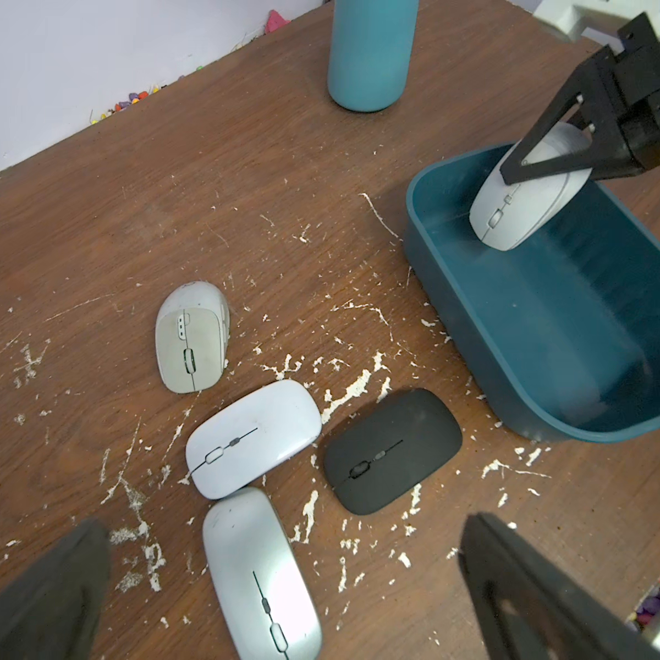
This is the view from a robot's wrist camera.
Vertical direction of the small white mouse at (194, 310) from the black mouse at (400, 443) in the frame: up
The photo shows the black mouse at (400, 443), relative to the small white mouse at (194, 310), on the right.
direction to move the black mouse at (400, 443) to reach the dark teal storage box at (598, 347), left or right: right
